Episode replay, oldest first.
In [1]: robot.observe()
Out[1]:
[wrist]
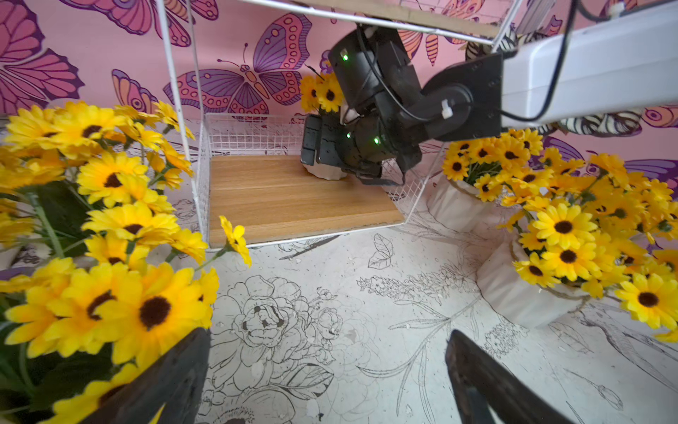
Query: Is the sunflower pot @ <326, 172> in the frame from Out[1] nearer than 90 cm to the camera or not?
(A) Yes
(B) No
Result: (A)
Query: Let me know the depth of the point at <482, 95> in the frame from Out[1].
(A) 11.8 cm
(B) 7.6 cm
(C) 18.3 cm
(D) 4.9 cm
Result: (C)
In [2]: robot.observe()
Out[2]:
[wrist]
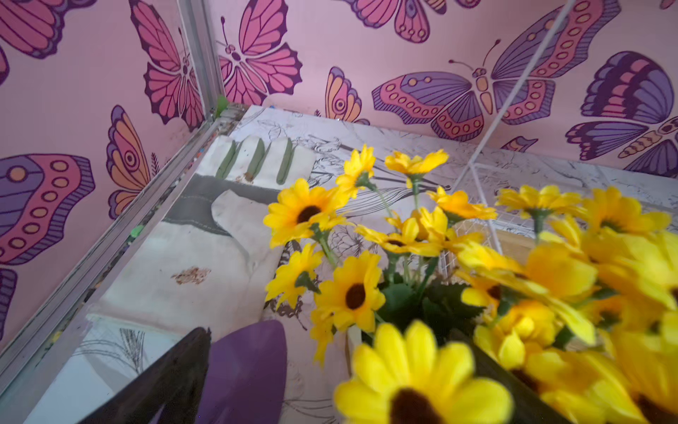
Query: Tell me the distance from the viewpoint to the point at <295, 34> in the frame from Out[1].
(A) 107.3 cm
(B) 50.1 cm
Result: (B)
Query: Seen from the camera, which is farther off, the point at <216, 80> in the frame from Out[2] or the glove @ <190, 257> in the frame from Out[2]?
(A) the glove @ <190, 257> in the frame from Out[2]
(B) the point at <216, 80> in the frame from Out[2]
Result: (B)
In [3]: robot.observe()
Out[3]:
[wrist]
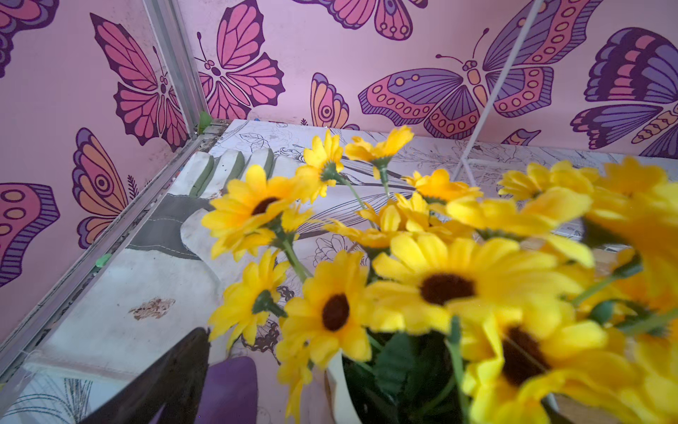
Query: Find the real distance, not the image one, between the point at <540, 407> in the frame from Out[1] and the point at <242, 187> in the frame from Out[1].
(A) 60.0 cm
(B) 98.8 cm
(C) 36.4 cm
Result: (C)
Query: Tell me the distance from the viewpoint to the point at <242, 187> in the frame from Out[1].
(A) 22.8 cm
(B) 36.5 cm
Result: (B)
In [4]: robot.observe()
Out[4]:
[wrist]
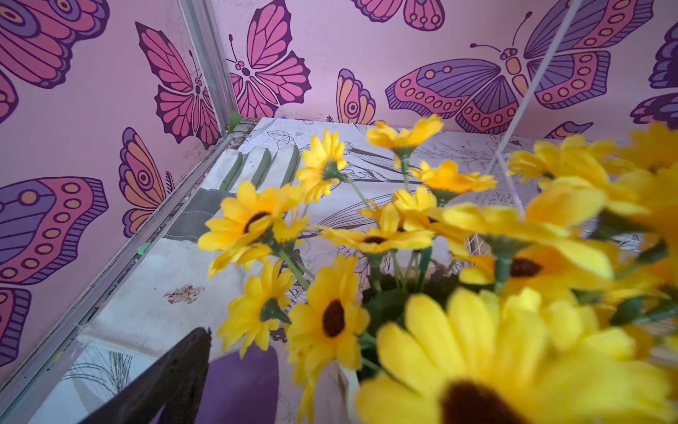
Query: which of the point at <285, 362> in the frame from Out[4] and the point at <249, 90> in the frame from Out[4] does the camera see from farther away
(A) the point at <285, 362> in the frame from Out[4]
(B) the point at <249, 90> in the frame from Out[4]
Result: (B)
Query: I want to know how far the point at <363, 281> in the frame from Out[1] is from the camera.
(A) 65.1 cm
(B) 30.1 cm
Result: (B)
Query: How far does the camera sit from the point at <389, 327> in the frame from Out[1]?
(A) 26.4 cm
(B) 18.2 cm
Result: (A)
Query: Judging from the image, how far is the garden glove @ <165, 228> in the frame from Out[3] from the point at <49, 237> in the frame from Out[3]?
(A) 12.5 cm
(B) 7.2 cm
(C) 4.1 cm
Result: (A)
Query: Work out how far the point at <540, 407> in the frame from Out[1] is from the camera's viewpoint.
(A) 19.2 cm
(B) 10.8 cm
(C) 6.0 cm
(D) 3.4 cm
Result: (C)
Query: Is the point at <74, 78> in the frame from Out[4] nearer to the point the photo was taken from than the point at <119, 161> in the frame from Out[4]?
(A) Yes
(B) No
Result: (A)
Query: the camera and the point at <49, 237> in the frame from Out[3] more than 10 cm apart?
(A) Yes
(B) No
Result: (A)
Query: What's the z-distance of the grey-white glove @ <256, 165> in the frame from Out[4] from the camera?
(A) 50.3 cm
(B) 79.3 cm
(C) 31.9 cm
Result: (C)
